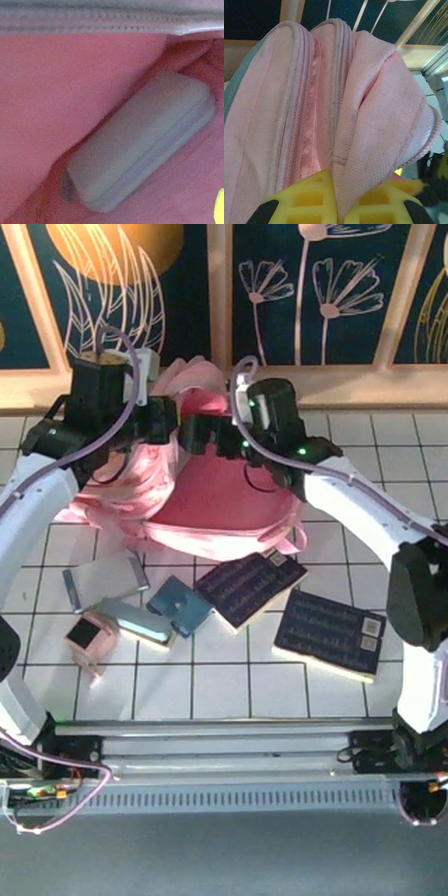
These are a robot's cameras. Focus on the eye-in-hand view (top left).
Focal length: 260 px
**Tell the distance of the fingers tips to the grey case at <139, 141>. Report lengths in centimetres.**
around 16.1 centimetres

